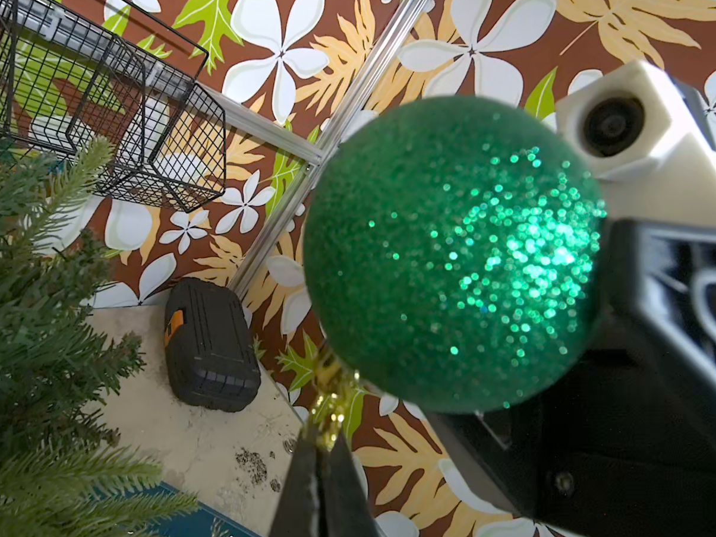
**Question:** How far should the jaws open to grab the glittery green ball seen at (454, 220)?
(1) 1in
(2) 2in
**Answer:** 2

